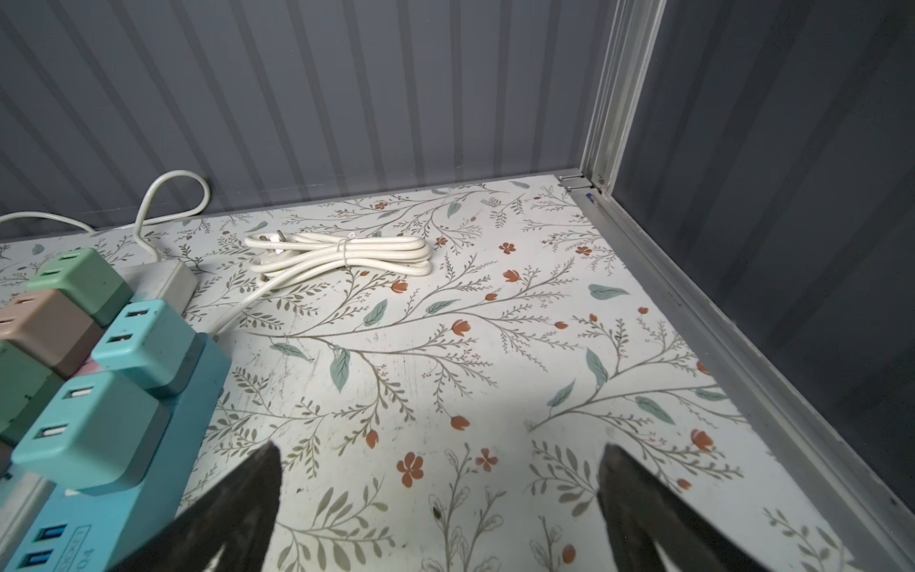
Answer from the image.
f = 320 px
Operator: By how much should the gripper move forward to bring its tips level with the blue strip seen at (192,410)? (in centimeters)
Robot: roughly 9.1 centimeters
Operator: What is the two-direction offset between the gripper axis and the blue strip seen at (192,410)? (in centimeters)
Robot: left: 16.0 centimeters / down: 7.9 centimeters
